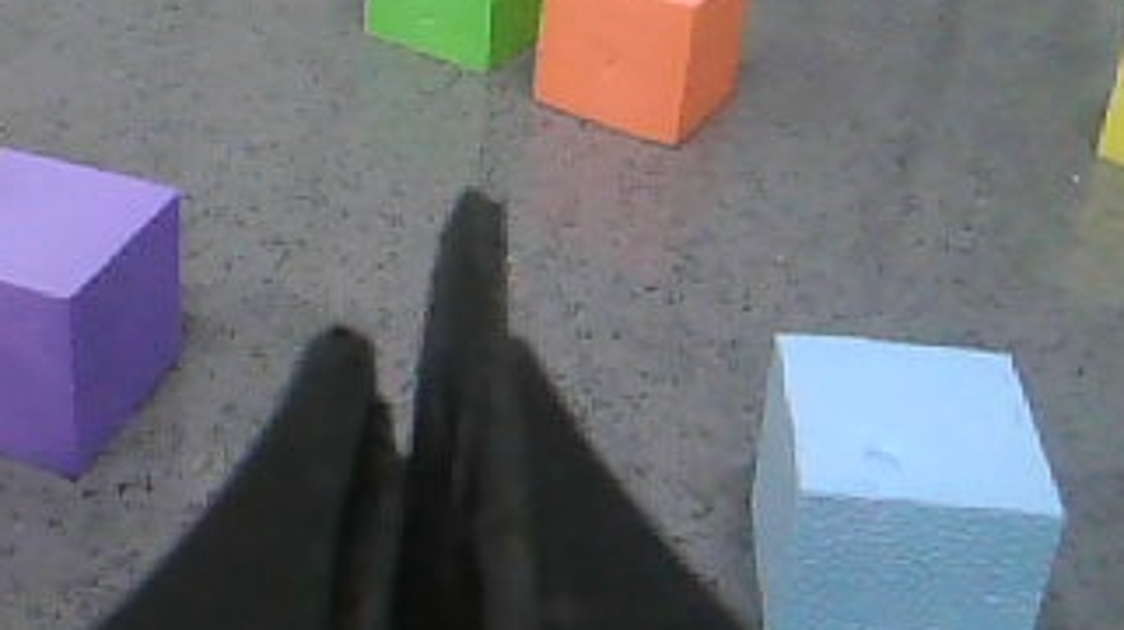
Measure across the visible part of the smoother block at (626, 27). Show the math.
Real size ~ 8.1 cm
Edges: (547, 8), (741, 56)
Size in pixels = sqrt((741 - 547)**2 + (56 - 8)**2) = 200 px
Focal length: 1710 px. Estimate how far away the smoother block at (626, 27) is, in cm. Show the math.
Depth = focal length * real size / size in pixels = 1710 * 8.1 / 200 = 69.3 cm
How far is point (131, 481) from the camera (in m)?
0.471
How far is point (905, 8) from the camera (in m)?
0.780
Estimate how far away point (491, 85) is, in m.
0.690
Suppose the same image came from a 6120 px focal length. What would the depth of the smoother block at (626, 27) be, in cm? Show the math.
Depth = focal length * real size / size in pixels = 6120 * 8.1 / 200 = 247.9 cm
